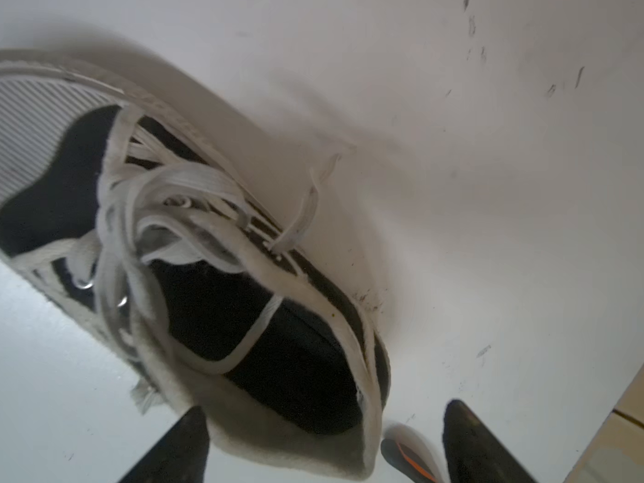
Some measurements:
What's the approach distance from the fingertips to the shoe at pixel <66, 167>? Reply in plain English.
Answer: The fingertips would come level with the shoe at pixel <66, 167> after a forward move of 0.066 m.
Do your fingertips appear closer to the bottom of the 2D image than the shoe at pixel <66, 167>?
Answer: Yes.
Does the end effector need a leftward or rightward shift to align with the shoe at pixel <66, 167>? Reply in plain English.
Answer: Relative to my fingers, the shoe at pixel <66, 167> is on my left.
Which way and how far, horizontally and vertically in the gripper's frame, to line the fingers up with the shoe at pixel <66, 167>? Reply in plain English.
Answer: To center the shoe at pixel <66, 167> on the tool axis, the gripper moves 0.107 m to the left and 0.059 m up.
